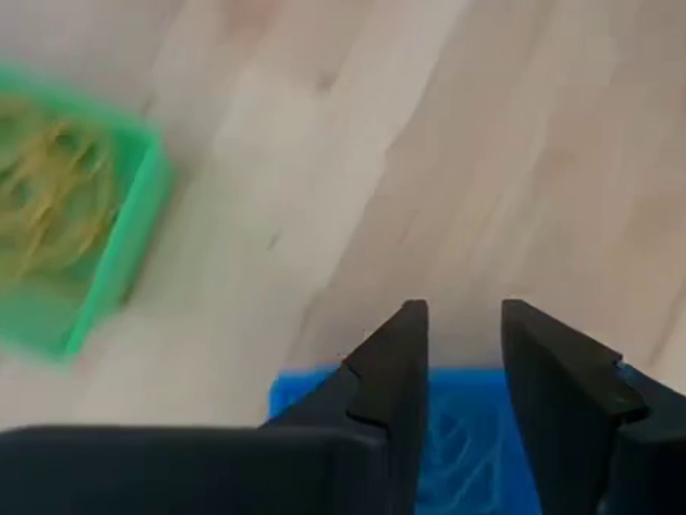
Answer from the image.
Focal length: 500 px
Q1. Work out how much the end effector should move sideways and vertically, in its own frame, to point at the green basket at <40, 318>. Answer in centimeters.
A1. Move the gripper 19.8 centimeters to the left and 6.2 centimeters down.

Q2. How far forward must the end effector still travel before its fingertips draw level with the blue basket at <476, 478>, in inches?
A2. That'd be 4.4 inches.

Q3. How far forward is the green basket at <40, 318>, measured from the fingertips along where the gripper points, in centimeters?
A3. About 11.9 centimeters along the axis.

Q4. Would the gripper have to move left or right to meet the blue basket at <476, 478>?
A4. right

